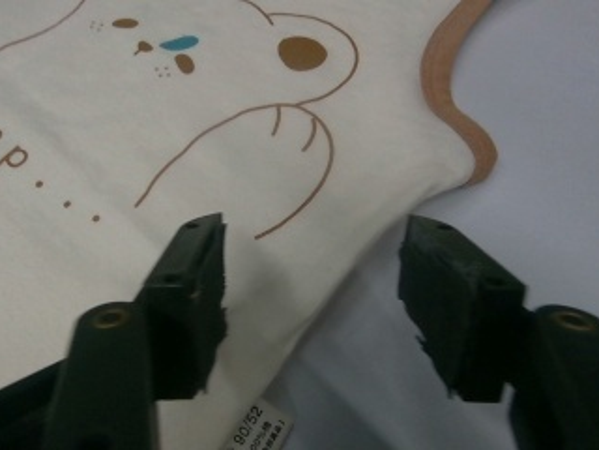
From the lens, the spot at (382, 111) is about 151 mm away.
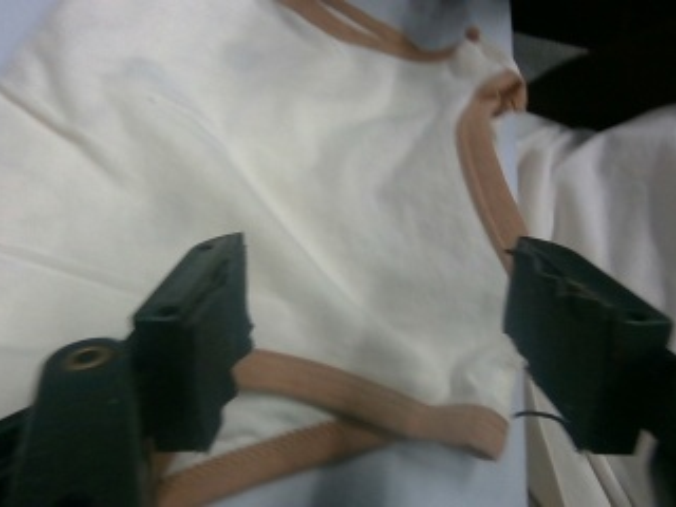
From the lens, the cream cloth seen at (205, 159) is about 185 mm away.
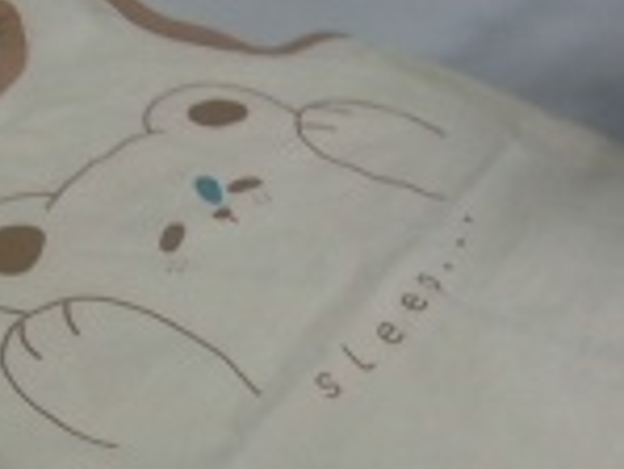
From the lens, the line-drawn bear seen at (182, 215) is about 302 mm away.
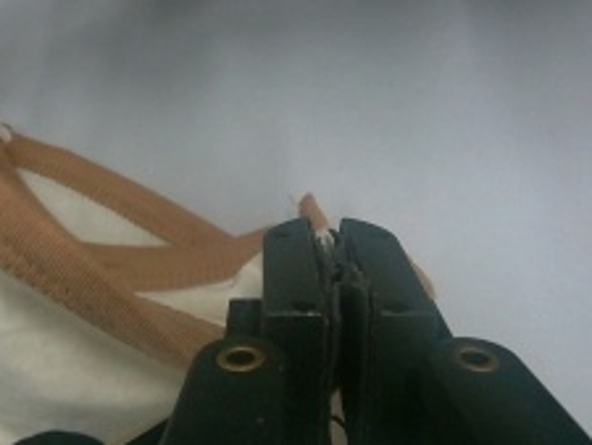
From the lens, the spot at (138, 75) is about 200 mm away.
